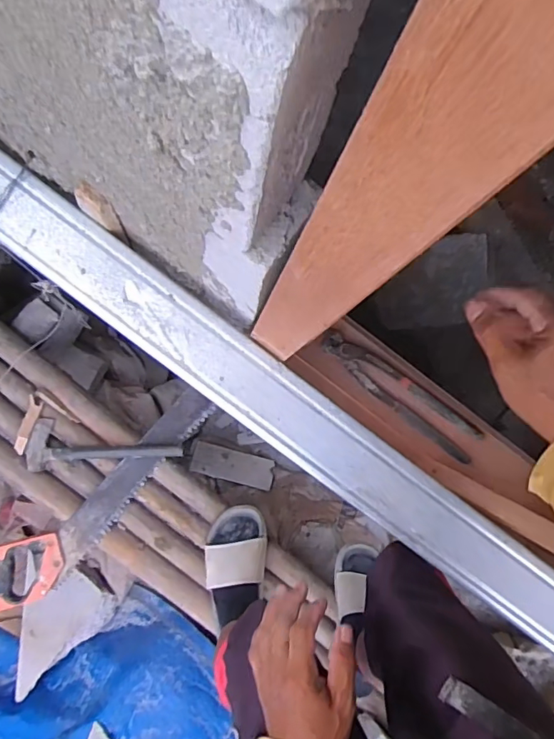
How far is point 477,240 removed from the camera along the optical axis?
114.2 centimetres

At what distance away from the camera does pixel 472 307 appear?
0.395 meters

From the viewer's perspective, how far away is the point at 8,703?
1117mm

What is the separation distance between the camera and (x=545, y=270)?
1.292 m

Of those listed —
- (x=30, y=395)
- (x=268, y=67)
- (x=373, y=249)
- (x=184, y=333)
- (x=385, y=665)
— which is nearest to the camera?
(x=268, y=67)

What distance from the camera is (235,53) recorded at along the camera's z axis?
18.4 cm

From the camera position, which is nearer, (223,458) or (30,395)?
(30,395)

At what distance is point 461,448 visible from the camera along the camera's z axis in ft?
1.993

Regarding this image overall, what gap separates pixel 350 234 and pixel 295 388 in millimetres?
307

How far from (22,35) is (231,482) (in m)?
1.037

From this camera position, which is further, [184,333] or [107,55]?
[184,333]

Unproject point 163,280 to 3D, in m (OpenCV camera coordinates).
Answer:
(-0.112, -0.087, 0.512)

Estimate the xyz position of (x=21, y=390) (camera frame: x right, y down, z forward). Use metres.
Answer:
(-0.453, 0.039, 0.910)

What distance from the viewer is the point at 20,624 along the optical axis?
1.160 metres

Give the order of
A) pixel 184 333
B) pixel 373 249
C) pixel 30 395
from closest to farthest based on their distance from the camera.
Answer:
1. pixel 373 249
2. pixel 184 333
3. pixel 30 395

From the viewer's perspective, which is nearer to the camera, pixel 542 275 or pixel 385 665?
pixel 385 665

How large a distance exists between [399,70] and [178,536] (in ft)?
3.008

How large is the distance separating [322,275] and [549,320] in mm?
186

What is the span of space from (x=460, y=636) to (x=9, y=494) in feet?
3.325

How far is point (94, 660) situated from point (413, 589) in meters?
0.893

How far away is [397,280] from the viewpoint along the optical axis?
1.125m

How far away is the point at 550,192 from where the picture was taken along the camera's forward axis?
129.6 centimetres

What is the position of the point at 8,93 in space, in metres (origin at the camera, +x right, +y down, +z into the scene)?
(-0.190, -0.194, 0.372)
